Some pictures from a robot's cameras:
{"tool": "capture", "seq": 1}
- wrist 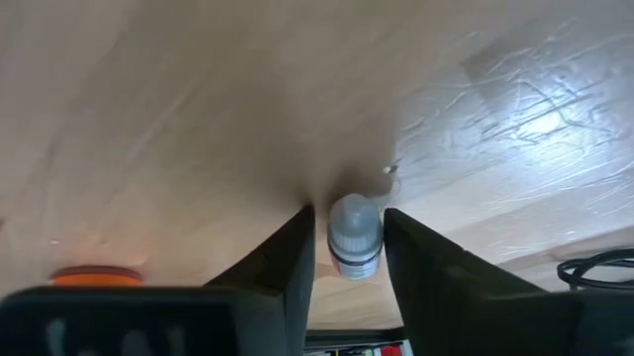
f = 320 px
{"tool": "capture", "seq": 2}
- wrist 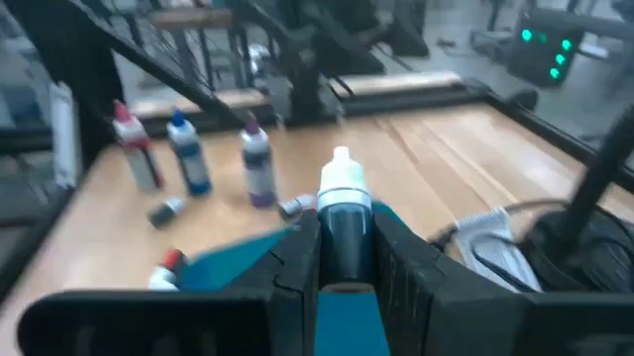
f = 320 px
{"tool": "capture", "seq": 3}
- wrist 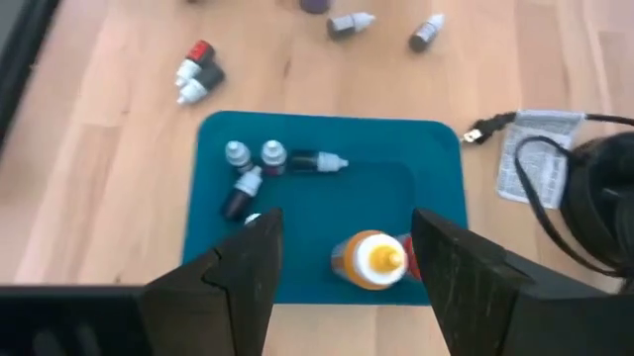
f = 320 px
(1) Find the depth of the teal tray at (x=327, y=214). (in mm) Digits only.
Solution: 273
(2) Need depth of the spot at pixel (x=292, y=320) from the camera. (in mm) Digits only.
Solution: 250
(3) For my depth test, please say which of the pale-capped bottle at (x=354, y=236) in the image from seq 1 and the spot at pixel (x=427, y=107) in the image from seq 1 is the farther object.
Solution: pale-capped bottle at (x=354, y=236) in the image from seq 1
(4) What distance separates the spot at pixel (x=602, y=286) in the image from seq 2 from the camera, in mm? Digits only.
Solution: 262
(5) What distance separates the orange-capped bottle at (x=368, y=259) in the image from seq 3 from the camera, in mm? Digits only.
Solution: 172
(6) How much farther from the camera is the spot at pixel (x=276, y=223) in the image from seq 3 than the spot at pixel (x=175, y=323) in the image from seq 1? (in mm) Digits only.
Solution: 58
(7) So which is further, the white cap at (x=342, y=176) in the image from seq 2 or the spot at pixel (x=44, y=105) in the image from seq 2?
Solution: spot at pixel (x=44, y=105) in the image from seq 2
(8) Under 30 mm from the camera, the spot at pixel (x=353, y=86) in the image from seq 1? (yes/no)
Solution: no
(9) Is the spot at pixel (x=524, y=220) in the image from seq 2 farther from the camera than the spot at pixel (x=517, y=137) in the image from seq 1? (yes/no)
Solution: yes
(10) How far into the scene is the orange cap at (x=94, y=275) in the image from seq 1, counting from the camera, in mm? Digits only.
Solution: 126
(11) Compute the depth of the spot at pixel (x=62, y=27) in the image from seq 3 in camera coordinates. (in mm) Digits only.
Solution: 307
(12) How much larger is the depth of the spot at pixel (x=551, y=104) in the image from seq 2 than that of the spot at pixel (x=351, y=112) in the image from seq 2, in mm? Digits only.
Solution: 1967
